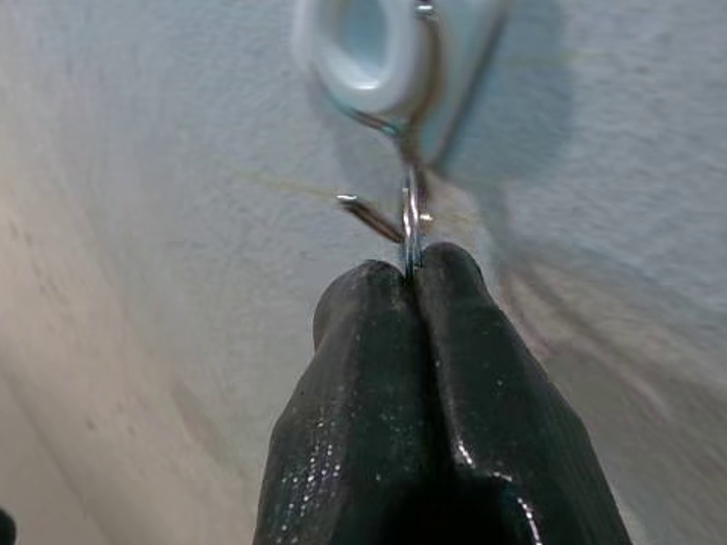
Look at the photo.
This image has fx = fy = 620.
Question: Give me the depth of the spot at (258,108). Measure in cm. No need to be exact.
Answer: 16cm

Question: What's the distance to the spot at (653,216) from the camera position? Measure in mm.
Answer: 93mm

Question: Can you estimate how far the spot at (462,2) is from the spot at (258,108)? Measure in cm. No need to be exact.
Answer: 7cm

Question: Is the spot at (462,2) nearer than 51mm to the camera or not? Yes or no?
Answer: No

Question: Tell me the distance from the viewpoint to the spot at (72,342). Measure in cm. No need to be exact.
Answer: 50cm

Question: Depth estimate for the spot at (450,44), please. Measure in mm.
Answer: 100mm

